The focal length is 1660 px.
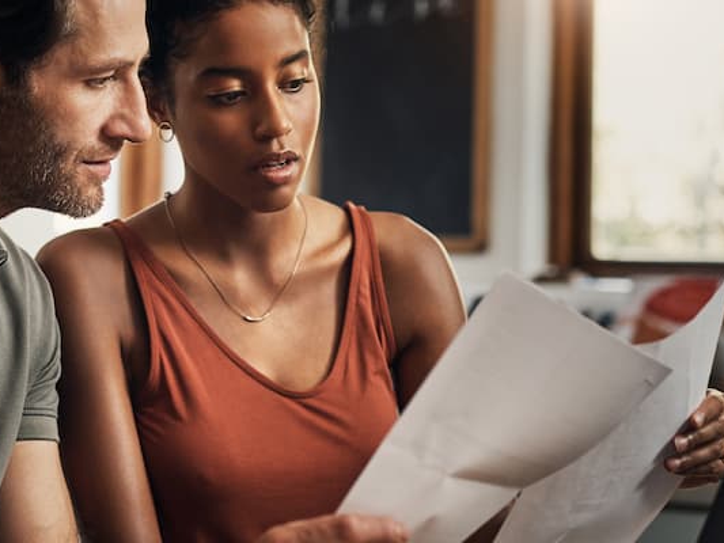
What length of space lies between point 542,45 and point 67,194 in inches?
122

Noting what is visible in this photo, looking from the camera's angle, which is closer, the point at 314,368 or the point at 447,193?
the point at 314,368

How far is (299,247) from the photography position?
4.56 ft

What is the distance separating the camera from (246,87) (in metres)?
1.27

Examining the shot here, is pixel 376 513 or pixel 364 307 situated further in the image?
pixel 364 307

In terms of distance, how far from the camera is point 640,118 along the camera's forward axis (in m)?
4.09

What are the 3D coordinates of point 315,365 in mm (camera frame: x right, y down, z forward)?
(-37, 76, 1340)

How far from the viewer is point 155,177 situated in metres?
4.51

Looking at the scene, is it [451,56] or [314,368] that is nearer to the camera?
[314,368]

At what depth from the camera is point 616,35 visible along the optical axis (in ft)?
13.4

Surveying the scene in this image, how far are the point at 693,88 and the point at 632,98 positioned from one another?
5.9 inches

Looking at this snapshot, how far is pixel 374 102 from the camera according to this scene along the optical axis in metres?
4.26

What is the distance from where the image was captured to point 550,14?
409 cm

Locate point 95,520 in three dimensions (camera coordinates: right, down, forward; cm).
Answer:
(-19, 18, 120)

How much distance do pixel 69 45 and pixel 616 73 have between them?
313 centimetres

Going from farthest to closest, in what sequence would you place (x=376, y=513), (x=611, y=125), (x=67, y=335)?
(x=611, y=125)
(x=67, y=335)
(x=376, y=513)

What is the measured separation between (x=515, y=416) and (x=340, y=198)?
3.38 m

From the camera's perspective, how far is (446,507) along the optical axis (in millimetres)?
1013

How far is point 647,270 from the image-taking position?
159 inches

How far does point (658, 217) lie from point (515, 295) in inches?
128

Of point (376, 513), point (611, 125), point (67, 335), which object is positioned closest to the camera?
point (376, 513)

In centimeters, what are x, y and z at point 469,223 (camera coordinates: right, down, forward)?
(26, -12, 415)

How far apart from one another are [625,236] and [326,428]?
2885mm
